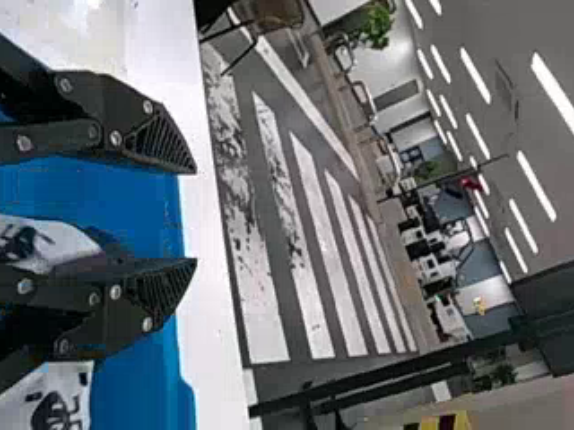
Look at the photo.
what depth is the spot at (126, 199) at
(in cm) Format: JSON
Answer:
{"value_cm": 32.4}
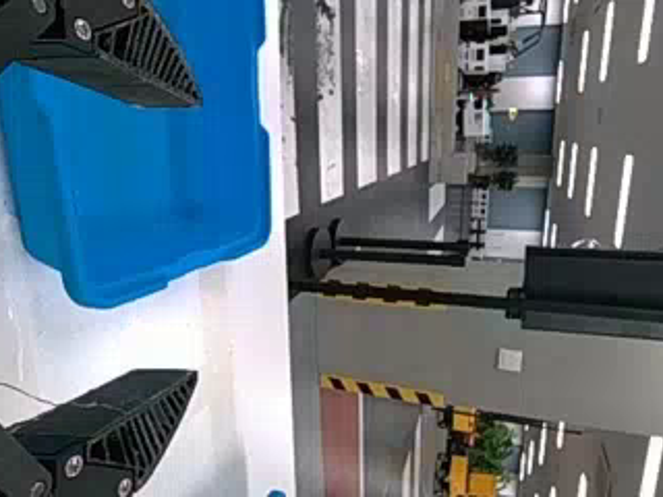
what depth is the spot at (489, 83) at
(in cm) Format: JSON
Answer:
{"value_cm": 956.5}
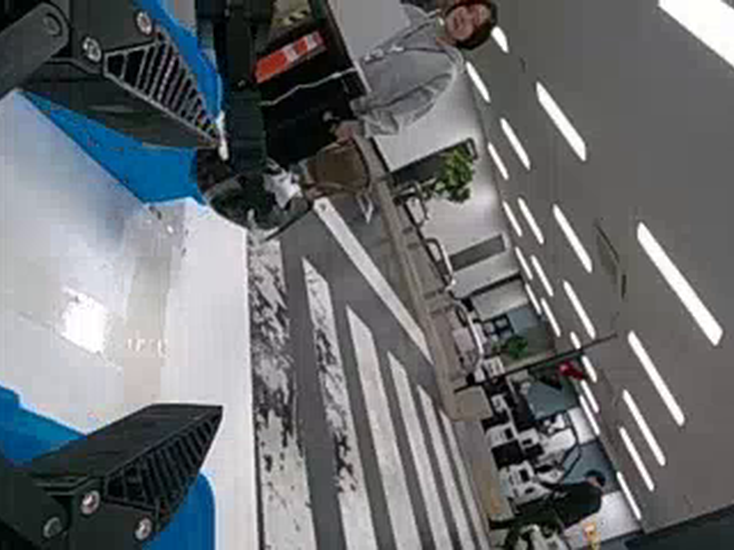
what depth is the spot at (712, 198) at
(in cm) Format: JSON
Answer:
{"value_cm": 322.4}
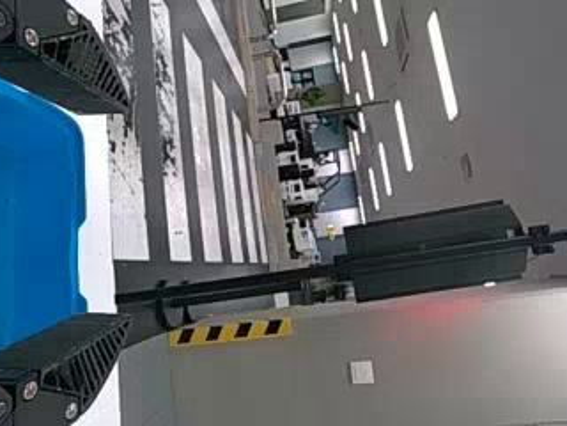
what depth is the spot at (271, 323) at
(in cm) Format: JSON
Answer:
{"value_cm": 237.4}
